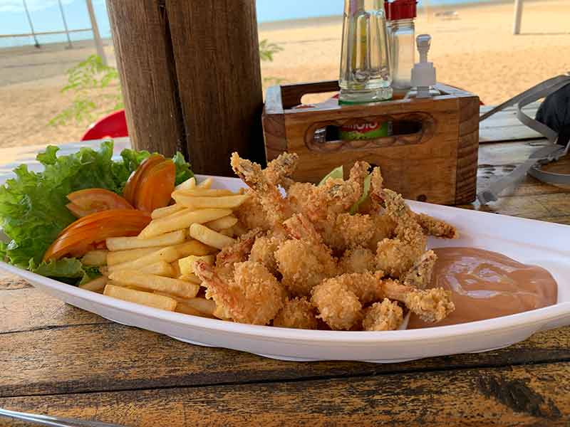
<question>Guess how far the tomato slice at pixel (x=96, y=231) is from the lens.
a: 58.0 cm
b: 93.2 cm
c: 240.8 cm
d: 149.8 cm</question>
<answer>a</answer>
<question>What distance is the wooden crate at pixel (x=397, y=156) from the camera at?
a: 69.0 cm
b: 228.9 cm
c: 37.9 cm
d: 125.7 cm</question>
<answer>a</answer>
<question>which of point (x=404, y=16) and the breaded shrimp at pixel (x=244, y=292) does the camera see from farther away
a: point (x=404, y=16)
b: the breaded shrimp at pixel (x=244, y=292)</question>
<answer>a</answer>
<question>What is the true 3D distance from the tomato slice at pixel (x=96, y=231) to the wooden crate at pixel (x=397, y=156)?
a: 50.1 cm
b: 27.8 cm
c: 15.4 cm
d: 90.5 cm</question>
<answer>b</answer>
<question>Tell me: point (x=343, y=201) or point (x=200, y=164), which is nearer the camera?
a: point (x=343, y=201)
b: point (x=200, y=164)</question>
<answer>a</answer>
